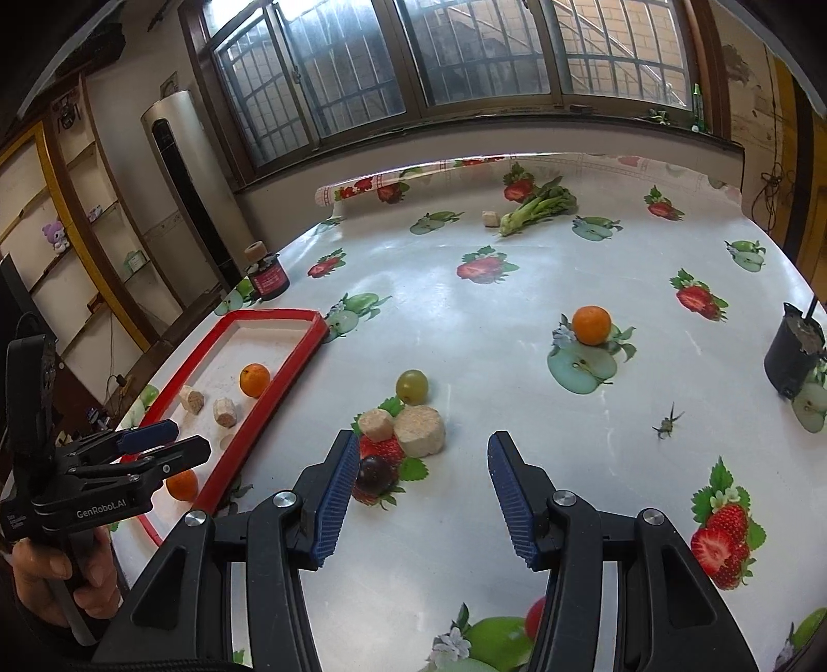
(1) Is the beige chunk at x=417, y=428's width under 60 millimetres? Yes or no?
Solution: Yes.
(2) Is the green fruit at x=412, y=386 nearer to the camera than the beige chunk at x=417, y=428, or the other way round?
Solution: The beige chunk.
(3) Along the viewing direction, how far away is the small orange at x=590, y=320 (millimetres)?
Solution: Approx. 238 millimetres.
